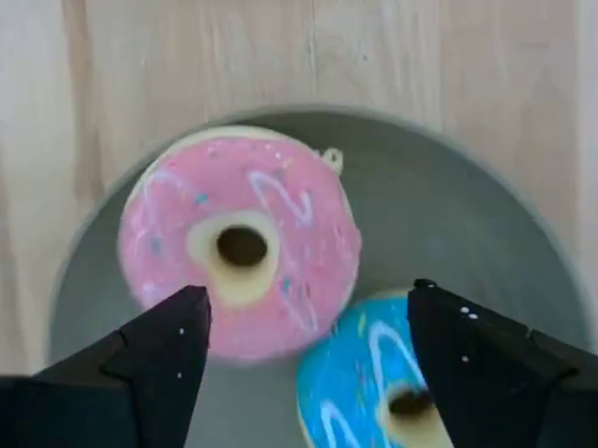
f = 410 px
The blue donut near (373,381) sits 13.4 cm from the camera.
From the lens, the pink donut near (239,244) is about 13.1 cm away.
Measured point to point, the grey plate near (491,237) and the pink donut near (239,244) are 9.4 cm apart.
